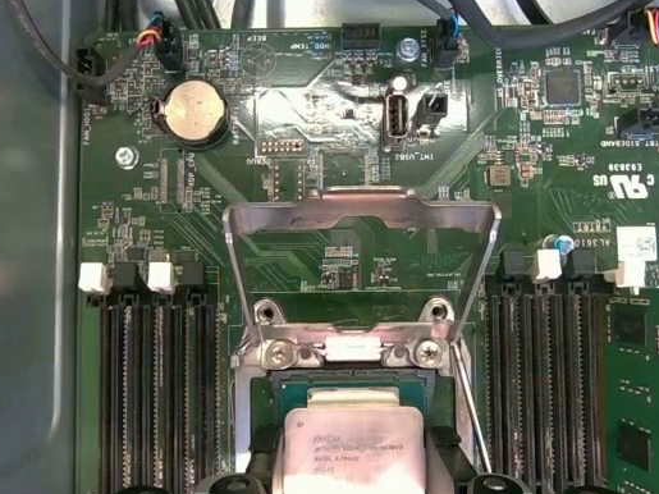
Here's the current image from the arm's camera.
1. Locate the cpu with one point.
(x=352, y=475)
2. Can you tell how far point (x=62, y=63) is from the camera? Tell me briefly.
Estimated at 14.6 centimeters.
